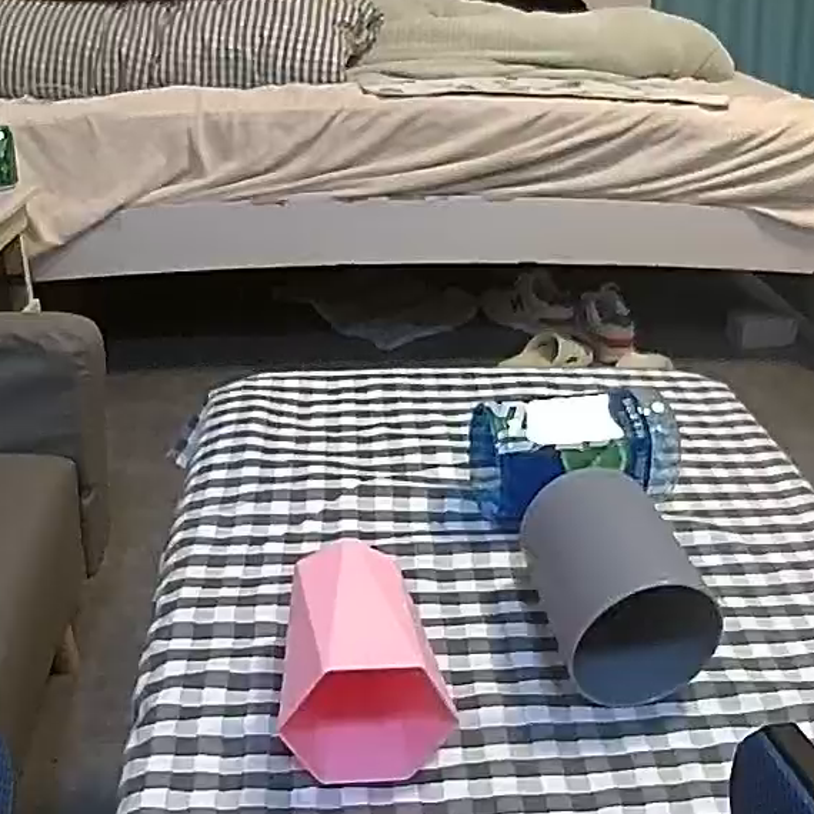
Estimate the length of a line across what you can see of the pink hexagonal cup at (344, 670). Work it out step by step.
True span ~ 5.8 cm
Edge pixels: (282, 696), (424, 638)
Apparent span = sqrt((424 - 282)**2 + (696 - 638)**2) = 153 px
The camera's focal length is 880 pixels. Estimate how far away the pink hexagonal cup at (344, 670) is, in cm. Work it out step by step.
Distance = focal length * true span / apparent span = 880 * 5.8 / 153 = 33.4 cm
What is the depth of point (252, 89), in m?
1.65
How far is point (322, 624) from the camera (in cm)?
34.0
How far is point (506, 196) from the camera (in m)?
1.64
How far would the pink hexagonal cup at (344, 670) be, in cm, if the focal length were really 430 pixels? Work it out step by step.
Distance = focal length * true span / apparent span = 430 * 5.8 / 153 = 16.3 cm
